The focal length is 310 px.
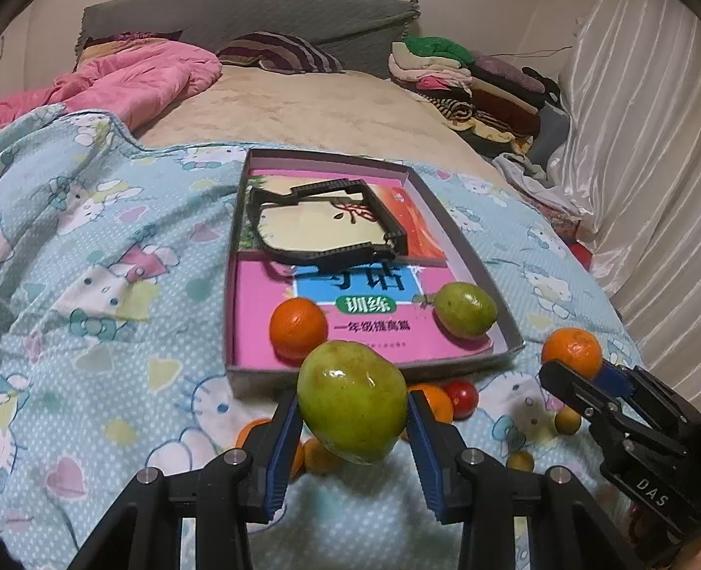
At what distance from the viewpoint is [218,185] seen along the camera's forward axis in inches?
11.99

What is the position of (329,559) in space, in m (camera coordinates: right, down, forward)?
(-0.012, 0.144, 0.112)

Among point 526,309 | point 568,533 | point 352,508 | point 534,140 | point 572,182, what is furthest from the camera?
point 534,140

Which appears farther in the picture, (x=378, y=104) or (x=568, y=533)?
(x=378, y=104)

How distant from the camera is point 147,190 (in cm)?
28.7

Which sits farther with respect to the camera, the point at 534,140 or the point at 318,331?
the point at 534,140

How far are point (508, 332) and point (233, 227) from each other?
249 mm

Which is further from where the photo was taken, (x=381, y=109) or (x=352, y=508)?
(x=381, y=109)

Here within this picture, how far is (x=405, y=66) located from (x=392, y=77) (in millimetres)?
153

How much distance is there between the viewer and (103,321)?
0.17 meters

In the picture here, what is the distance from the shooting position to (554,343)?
145 millimetres

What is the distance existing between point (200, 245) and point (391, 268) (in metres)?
0.18

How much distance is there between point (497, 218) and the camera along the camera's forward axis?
447 mm

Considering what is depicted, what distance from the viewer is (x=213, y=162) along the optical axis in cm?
35.9

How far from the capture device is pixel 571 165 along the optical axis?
131.9 cm

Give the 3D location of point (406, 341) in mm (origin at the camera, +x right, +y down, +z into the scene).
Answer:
(43, 43, 231)

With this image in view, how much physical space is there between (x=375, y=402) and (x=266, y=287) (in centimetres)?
16.4

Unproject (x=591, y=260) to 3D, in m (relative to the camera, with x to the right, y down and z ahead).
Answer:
(1.180, -0.158, 1.147)

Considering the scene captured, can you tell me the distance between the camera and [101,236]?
221mm

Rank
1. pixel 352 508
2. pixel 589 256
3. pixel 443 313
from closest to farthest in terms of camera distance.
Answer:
1. pixel 352 508
2. pixel 443 313
3. pixel 589 256

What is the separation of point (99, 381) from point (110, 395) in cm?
1.4

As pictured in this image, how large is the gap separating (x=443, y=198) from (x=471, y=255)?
174mm

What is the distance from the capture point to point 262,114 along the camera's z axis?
55.8cm
